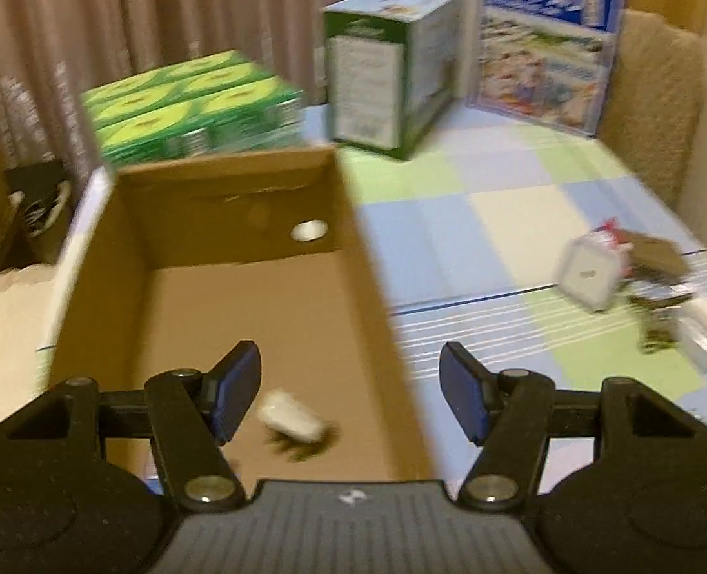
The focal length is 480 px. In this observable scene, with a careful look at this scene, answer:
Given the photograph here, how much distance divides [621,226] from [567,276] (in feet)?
0.558

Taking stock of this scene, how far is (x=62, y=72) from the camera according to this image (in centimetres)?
129.7

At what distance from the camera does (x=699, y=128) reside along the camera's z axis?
0.909 m

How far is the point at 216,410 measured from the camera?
9.6cm

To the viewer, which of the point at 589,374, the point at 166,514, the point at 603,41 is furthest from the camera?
the point at 603,41

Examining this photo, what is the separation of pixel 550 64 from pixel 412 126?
27.5 cm

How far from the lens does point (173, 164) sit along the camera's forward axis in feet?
1.352

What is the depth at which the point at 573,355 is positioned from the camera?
42.4 centimetres

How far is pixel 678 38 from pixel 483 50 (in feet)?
1.559

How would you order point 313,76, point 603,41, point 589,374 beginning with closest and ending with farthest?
point 589,374
point 603,41
point 313,76

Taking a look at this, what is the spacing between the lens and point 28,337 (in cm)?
75.6

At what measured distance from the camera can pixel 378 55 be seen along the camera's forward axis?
1.829 ft

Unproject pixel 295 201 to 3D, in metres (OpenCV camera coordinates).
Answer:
(-0.056, -0.083, 0.460)

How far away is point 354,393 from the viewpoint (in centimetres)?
39.8

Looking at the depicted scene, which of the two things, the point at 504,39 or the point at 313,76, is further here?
the point at 313,76

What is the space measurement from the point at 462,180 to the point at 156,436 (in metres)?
0.601

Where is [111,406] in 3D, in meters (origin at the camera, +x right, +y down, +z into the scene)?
(-0.049, 0.026, 0.088)

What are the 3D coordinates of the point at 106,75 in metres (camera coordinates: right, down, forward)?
(-0.851, -0.700, 1.369)

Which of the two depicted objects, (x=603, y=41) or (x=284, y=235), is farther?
(x=603, y=41)

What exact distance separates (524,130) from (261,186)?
0.498 metres

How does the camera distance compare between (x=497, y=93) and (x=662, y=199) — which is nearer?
(x=497, y=93)

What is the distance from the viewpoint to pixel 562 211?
1.910 feet

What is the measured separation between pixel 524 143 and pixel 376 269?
503 mm
